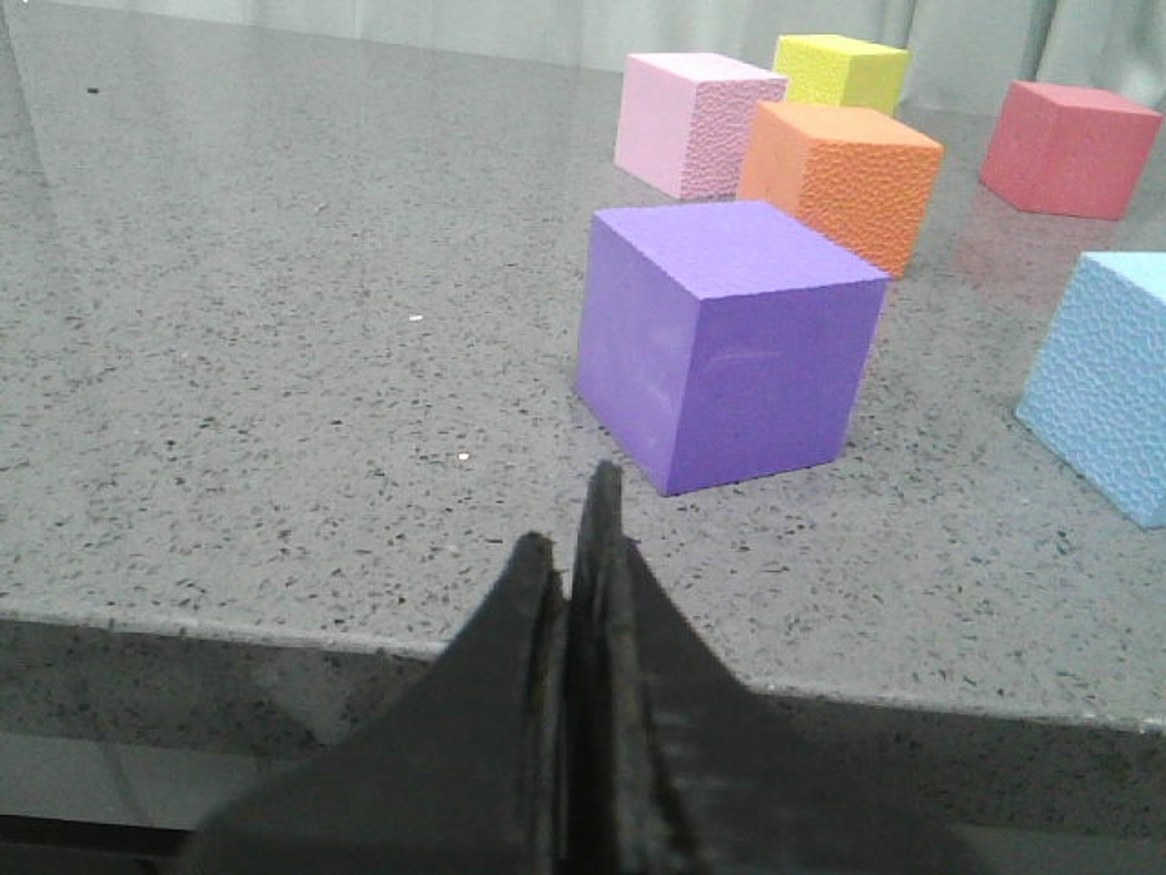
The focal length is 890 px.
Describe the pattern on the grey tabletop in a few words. small dark speckles
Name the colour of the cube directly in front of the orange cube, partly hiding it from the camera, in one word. purple
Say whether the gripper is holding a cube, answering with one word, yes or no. no
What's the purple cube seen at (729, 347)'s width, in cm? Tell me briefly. About 8.3 cm across.
